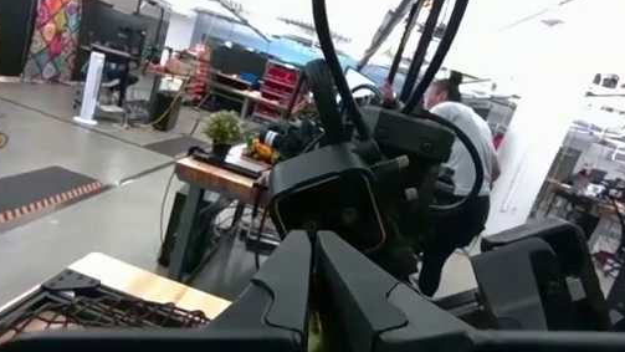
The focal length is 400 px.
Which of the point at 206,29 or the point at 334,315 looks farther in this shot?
the point at 206,29

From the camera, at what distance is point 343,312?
76 millimetres

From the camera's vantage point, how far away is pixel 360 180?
0.183m

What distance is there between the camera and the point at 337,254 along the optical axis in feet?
0.291

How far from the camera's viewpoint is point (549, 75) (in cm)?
485.8

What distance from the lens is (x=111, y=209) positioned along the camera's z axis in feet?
9.357

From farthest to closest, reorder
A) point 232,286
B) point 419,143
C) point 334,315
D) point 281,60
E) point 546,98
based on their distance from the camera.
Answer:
point 281,60 → point 546,98 → point 232,286 → point 419,143 → point 334,315

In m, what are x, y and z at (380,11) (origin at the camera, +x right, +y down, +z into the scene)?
(0.858, -2.084, 5.196)

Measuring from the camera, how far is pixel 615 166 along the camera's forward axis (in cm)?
496.2

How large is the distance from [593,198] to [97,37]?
659.3cm

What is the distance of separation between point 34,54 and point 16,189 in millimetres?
3562

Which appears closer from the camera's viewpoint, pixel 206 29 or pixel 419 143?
pixel 419 143

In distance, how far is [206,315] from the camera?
0.637 meters

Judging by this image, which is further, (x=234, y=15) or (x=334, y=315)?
(x=234, y=15)

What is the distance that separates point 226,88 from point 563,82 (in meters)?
4.158

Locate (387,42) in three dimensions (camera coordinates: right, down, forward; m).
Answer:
(0.931, -1.680, 5.176)

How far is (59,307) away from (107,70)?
5589 millimetres

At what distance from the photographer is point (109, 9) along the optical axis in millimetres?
5060

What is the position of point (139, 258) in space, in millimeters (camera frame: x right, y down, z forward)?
(-1051, 498, 2360)

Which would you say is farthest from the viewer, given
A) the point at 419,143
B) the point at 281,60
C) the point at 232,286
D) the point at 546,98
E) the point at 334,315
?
the point at 281,60

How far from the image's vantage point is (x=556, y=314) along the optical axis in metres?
0.190

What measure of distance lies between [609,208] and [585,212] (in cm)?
23.7

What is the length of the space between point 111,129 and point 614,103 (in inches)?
235.42
